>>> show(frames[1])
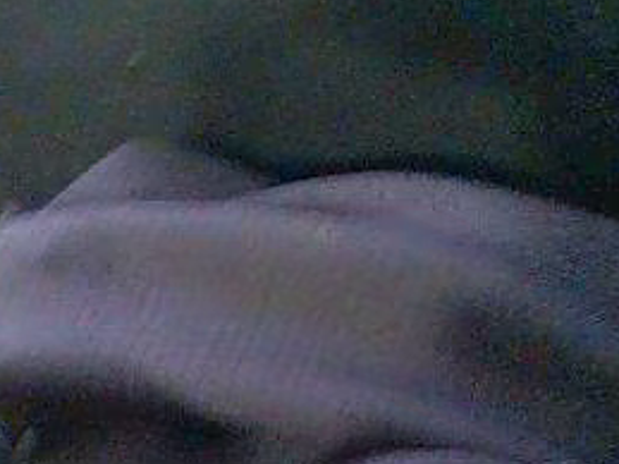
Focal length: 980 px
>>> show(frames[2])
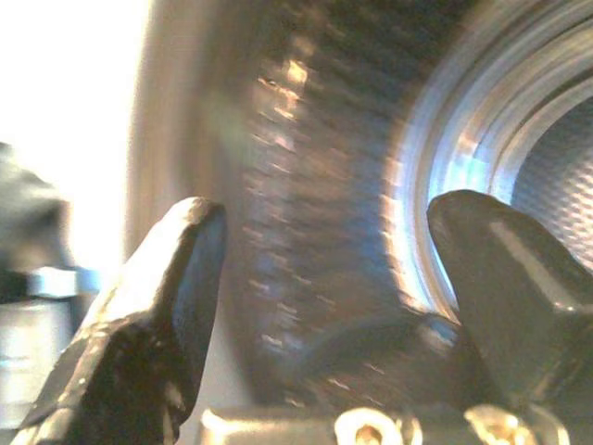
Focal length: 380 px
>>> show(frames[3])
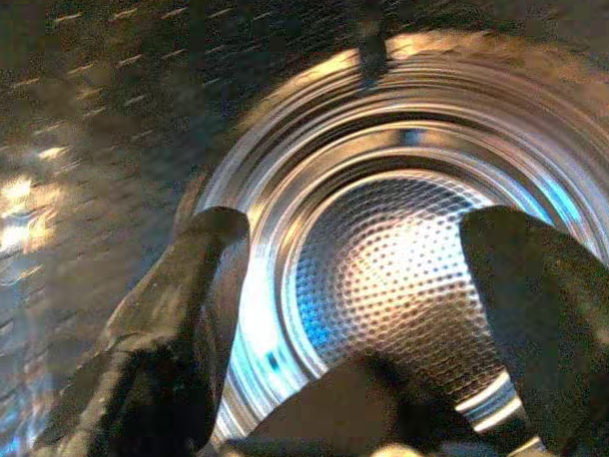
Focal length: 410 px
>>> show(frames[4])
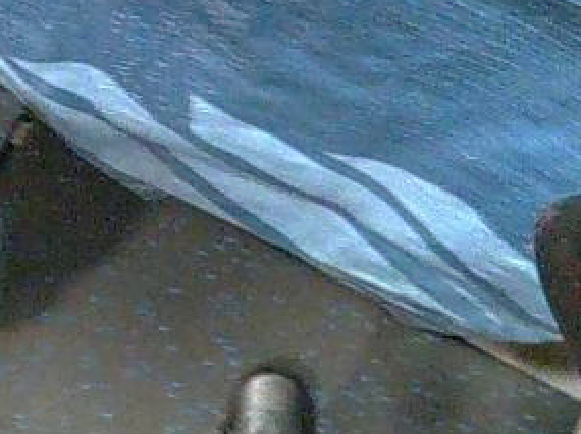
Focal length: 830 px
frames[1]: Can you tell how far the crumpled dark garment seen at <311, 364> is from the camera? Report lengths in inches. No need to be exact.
4 inches.
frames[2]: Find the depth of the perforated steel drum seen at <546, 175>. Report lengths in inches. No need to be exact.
20 inches.
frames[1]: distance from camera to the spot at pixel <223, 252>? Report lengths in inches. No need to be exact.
5 inches.
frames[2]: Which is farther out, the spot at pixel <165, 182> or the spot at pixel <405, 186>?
The spot at pixel <405, 186>.
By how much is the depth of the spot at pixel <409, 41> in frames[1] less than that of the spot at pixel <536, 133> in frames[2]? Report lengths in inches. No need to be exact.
15 inches.
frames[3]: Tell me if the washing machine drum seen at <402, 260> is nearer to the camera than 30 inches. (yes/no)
Yes.
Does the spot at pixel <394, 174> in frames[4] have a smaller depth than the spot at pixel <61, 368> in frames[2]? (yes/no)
No.
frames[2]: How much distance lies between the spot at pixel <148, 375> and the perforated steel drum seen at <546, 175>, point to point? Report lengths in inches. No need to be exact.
23 inches.
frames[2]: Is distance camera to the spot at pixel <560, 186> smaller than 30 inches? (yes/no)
Yes.
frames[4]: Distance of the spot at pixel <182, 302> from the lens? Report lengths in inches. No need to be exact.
25 inches.
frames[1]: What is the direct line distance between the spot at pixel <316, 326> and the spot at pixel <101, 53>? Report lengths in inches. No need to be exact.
2 inches.
